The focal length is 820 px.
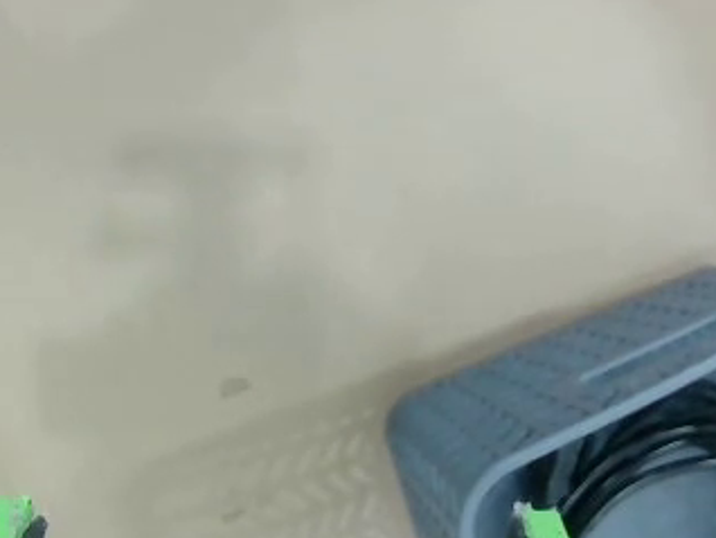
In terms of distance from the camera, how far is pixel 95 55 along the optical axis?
0.322 m

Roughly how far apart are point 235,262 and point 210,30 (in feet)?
0.325

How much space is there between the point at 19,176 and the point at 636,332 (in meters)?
0.264

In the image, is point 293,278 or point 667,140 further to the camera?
point 667,140

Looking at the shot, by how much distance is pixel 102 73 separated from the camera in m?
0.323

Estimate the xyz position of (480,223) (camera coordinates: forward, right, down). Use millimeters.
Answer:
(365, 55, -20)

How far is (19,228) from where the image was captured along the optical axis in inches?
12.57

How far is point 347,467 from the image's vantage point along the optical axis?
0.359 meters

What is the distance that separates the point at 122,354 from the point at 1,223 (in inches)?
2.98

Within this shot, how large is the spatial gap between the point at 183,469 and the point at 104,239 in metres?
0.105

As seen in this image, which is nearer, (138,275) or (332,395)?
(138,275)

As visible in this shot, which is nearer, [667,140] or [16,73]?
[16,73]

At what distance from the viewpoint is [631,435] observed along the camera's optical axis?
36.1cm

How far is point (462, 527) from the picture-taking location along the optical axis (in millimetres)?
241

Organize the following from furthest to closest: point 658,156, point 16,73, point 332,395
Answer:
point 658,156 > point 332,395 > point 16,73

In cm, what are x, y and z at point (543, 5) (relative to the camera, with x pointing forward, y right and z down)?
(36.5, 8.9, -12.3)

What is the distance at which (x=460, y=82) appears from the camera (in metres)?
0.358

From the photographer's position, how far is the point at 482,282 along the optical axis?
1.205ft

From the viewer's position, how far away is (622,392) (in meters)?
0.262

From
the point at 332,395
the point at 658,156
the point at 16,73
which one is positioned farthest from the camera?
the point at 658,156

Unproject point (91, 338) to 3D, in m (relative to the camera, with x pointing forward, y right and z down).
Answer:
(0.330, -0.111, 0.029)

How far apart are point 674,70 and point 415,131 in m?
0.143

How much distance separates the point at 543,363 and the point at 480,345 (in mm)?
43
